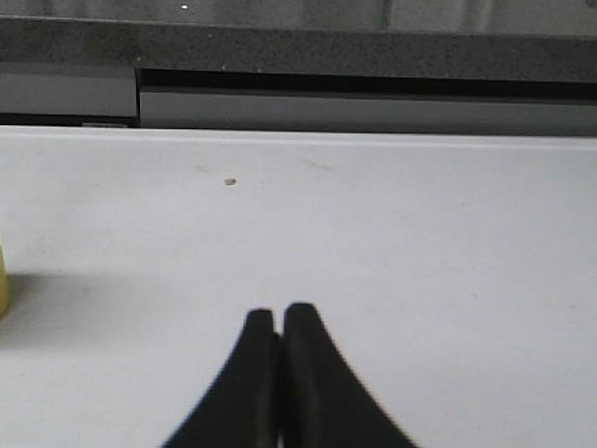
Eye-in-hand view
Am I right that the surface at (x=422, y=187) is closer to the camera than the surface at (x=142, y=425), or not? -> No
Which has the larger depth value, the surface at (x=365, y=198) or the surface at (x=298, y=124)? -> The surface at (x=298, y=124)
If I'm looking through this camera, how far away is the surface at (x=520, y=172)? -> Roughly 54.7 cm
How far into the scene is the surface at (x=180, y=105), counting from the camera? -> Roughly 57.7 cm
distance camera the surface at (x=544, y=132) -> Roughly 61.4 cm
